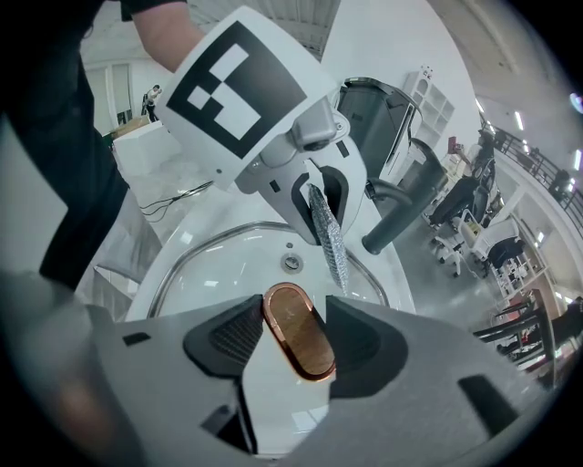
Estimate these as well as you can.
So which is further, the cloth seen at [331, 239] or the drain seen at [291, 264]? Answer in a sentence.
Looking at the cloth seen at [331, 239] and the drain seen at [291, 264], the one further back is the drain.

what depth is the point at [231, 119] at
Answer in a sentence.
In camera coordinates, the point at [231, 119] has a depth of 6.9 cm.

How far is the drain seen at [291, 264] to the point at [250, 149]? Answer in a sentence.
The distance of the drain seen at [291, 264] from the point at [250, 149] is about 15.6 cm.

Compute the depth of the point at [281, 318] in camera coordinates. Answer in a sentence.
In camera coordinates, the point at [281, 318] has a depth of 8.2 cm.

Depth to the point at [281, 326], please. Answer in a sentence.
Measured from the camera, the point at [281, 326] is 7.9 cm away.

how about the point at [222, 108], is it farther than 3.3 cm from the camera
yes

